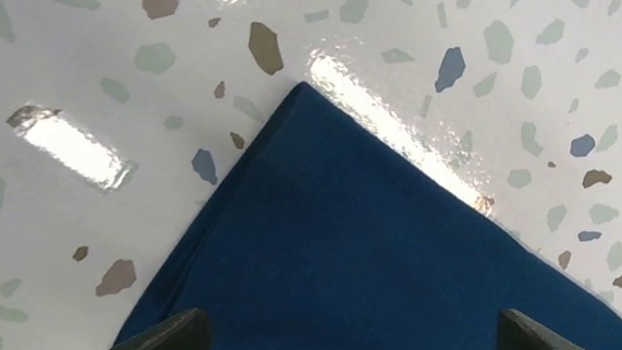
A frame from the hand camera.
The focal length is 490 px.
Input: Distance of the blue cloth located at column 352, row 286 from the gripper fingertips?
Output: Around 3.8 inches
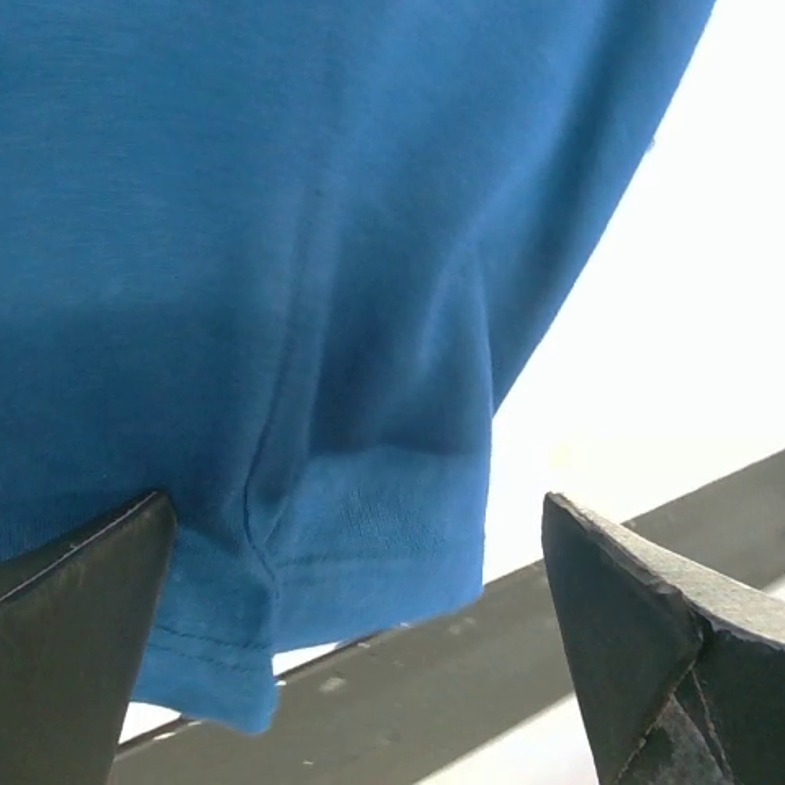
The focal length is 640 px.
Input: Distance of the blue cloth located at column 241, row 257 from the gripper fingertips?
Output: Around 2.4 inches
